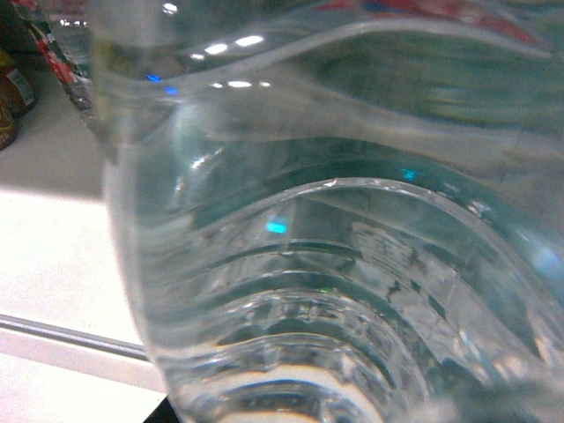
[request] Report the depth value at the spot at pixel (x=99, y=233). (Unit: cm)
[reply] 29.5
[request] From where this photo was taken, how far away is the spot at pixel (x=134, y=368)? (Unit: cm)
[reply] 22.5
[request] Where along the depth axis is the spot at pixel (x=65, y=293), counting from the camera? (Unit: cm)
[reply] 25.5
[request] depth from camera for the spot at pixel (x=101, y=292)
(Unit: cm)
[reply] 25.3
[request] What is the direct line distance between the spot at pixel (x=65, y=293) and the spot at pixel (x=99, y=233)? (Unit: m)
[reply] 0.058
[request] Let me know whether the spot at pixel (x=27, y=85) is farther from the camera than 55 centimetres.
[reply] Nope
